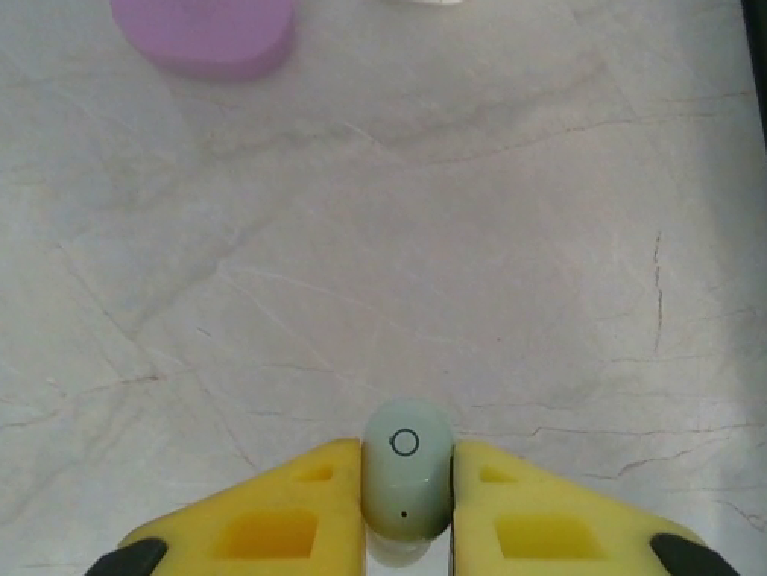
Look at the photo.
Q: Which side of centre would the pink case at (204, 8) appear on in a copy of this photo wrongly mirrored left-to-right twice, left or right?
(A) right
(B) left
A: (B) left
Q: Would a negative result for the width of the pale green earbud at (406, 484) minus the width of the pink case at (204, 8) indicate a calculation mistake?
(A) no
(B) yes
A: (A) no
